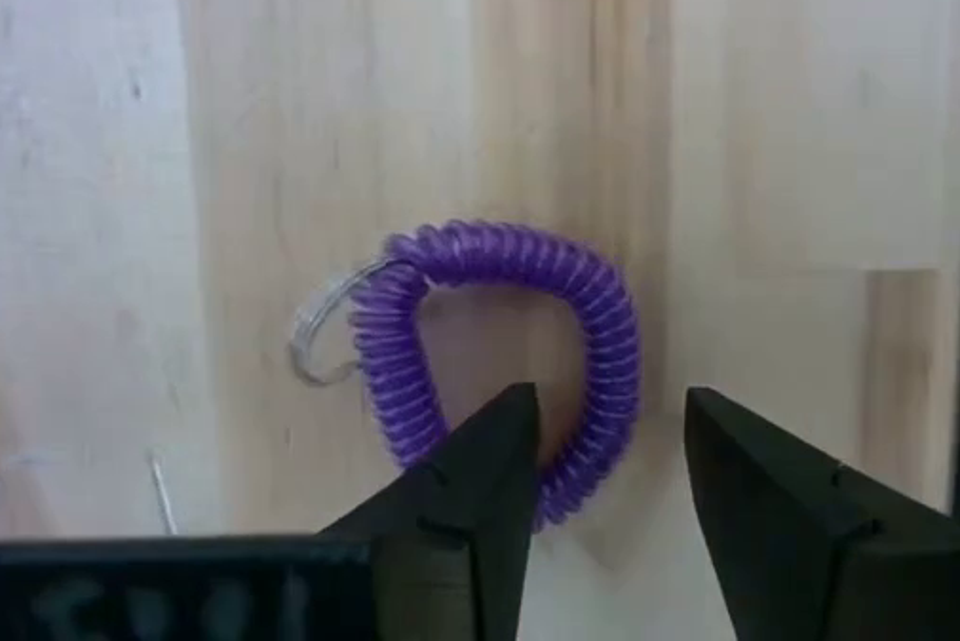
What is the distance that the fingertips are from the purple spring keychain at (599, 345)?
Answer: 1.6 centimetres
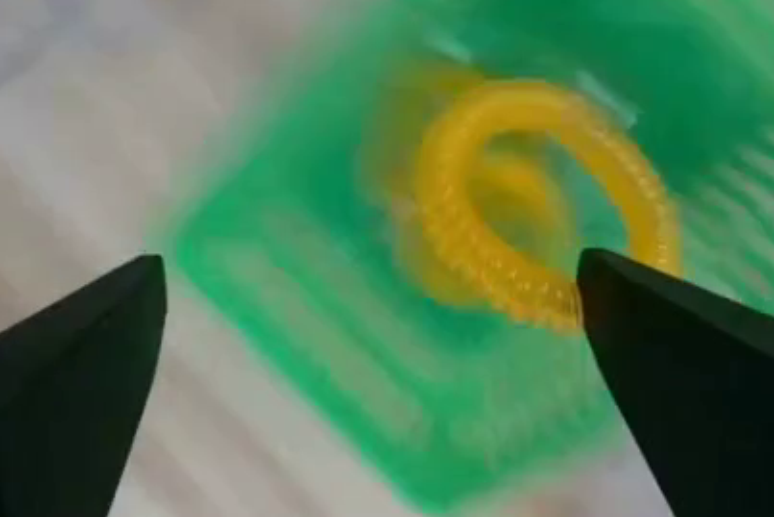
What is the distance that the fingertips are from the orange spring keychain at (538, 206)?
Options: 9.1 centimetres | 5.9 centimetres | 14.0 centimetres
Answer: 9.1 centimetres
